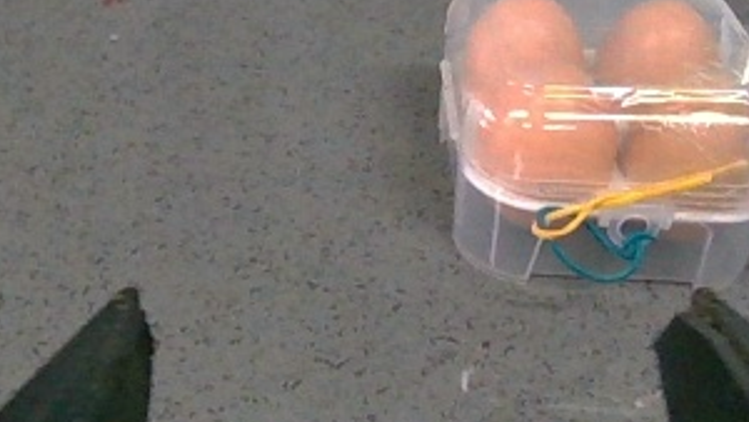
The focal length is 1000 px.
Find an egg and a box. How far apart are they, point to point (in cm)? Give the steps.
Egg: at (660, 43), depth: about 33.1 cm
Box: at (617, 113), depth: about 29.1 cm
Gap in the image plane: about 3.5 cm
Depth gap = 33.1 - 29.1 = 4.0 cm
Straight-line distance = sqrt(gap in the image plane^2 + depth gap^2) = sqrt(3.5^2 + 4.0^2) = 5.3 cm
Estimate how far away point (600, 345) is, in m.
0.29
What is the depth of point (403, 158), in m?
0.36
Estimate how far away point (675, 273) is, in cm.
30.9
